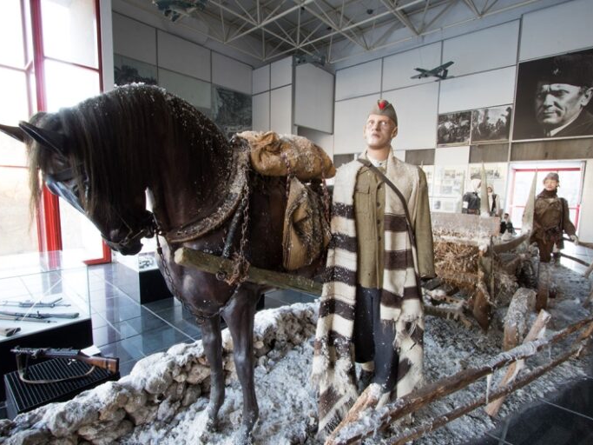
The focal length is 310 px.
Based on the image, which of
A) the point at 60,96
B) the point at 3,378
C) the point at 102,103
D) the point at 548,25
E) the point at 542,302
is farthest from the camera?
the point at 548,25

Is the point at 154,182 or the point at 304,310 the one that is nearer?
the point at 154,182

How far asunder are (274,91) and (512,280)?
1399 cm

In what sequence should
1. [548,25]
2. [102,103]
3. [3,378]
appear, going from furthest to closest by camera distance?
[548,25], [3,378], [102,103]

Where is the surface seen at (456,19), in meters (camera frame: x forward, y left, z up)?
(12.31, -6.41, 8.12)

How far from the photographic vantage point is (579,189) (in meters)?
10.5

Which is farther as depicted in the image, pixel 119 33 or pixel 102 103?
pixel 119 33

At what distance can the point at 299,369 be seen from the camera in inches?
111

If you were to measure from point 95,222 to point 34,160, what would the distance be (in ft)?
1.01

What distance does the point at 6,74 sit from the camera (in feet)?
21.4

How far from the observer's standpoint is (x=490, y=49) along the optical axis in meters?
11.7

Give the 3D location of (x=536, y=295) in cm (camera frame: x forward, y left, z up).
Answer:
(406, -321, -97)

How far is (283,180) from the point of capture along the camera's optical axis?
72.2 inches

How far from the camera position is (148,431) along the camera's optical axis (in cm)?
211

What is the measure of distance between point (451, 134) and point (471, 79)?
7.07ft

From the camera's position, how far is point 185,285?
5.54ft

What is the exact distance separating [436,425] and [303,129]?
16367mm

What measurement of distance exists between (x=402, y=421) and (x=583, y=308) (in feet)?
12.9

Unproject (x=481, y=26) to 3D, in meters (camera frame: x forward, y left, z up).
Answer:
(11.91, -7.20, 7.61)

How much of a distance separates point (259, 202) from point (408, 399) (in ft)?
3.85

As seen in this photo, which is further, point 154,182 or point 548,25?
point 548,25

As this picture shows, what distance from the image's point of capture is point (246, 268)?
1.57m

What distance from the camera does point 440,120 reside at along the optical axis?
513 inches
